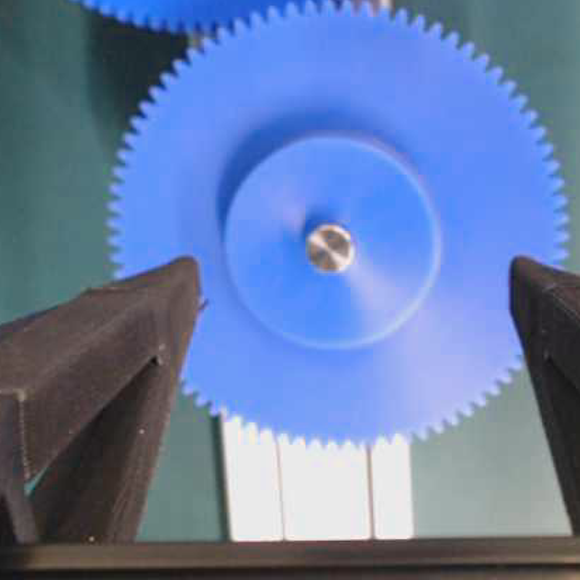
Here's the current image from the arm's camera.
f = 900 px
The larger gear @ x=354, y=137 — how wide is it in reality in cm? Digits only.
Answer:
11.9
